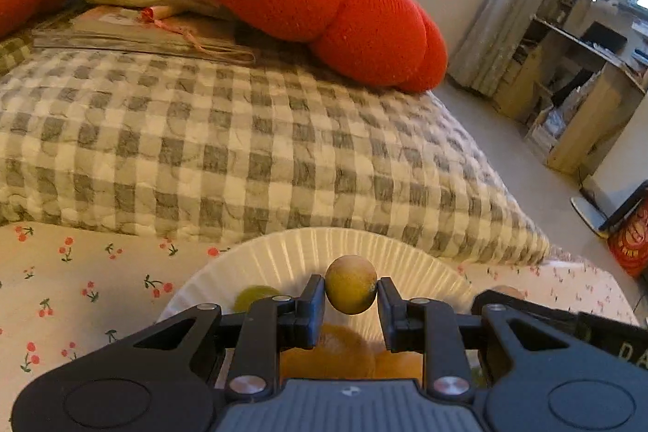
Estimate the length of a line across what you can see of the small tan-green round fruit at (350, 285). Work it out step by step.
Physical size ≈ 2.7 cm
Edge pixels: (350, 254), (350, 314)
Size in the image = 314 - 254 = 60 px
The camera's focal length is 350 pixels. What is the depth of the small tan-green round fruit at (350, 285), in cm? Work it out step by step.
Depth = focal length × physical size / size in the image = 350 × 2.7 / 60 = 15.8 cm
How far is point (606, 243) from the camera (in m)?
1.292
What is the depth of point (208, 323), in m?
0.083
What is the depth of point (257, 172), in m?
0.220
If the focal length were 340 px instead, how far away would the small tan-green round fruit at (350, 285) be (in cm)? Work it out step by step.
Depth = focal length × physical size / size in the image = 340 × 2.7 / 60 = 15.3 cm
